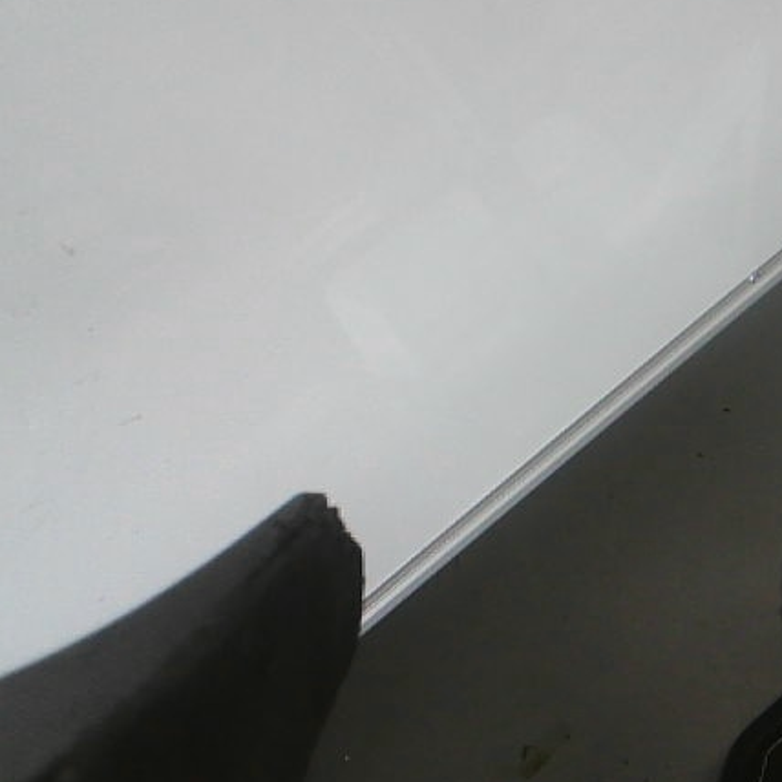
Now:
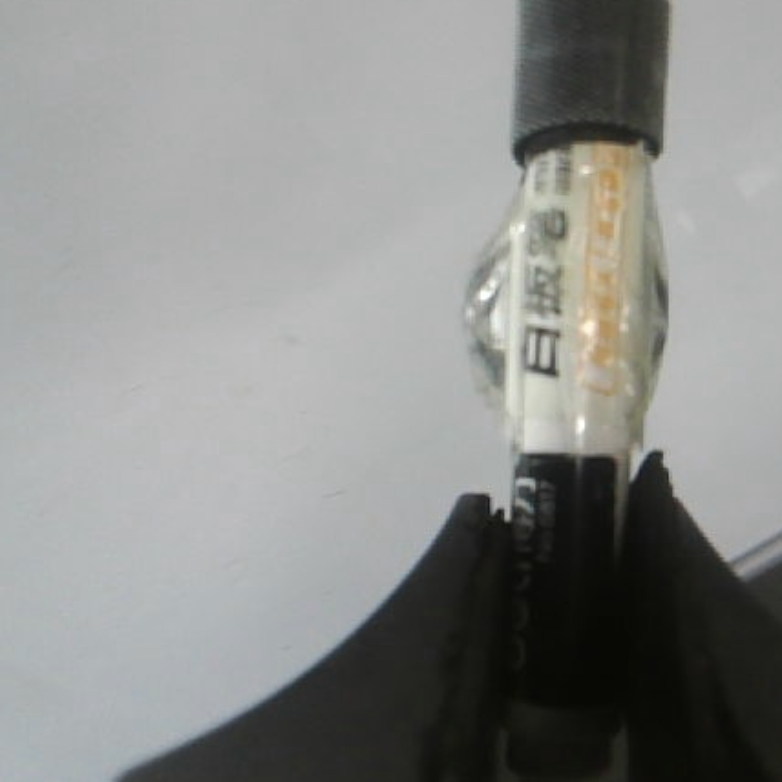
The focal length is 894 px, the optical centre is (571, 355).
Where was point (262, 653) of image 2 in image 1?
[80, 606]
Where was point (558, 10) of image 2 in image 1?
moved
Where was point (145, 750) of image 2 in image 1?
out of view
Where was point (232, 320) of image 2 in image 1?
[0, 234]
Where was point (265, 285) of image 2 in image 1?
[31, 194]
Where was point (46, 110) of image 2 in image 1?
out of view
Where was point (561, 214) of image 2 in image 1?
out of view
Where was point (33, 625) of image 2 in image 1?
out of view
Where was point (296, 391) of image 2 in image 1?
[79, 308]
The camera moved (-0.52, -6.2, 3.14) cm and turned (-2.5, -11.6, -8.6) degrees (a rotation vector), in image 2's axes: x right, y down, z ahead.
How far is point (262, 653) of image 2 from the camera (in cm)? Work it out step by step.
Same point in image 1: (80, 606)
Lens distortion: small
Corrected for the turn = (80, 606) rotated by (2.5, 11.6, 8.6) degrees = (272, 489)
Disparity in y = 489 - 653 = -164 px
Pixels from centre = 489 - 355 = 134 px
Depth = (focal length * move down - pixels from centre * move ahead) / disparity = (894 * (-6.2) - 134 * 3.14) / (-164) = (-5542.8 - 420.76) / (-164) = -5963.56 / (-164) = 36.4 cm
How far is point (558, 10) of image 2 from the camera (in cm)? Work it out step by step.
Same point in image 1: it moved, so can't triangulate
Depth: about 11.4 cm
